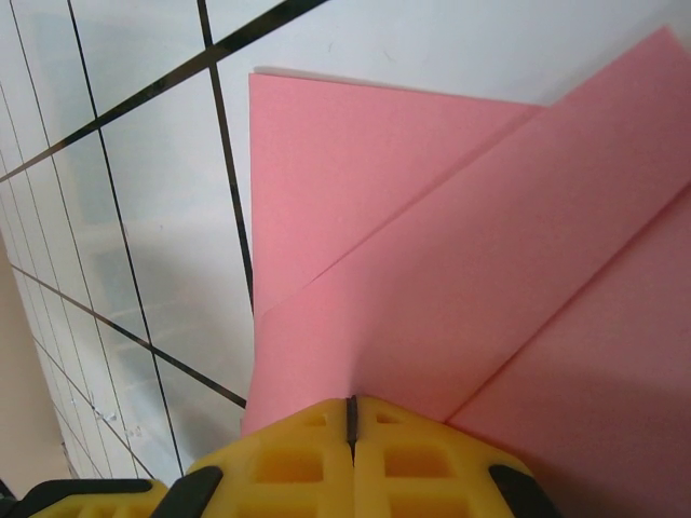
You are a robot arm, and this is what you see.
the surface at (381, 421) z distance from camera (millimeters): 79
the surface at (45, 17) depth (from camera) (millimeters): 189
farther from camera (the paper at (454, 281) vs the surface at (202, 128)): surface at (202, 128)
real distance the surface at (202, 128) to the surface at (381, 421) (millimeters): 86
